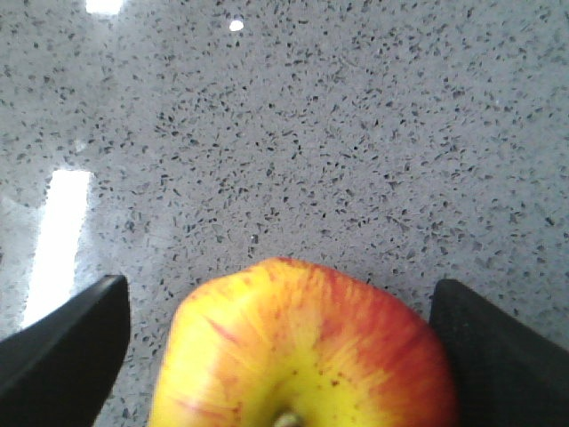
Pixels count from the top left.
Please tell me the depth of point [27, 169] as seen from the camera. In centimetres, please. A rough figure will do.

16

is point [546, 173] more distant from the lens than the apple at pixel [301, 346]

yes

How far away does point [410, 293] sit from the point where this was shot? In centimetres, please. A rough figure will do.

15

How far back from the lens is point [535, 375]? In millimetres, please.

71

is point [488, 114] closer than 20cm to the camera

yes

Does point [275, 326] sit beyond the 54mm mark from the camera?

yes

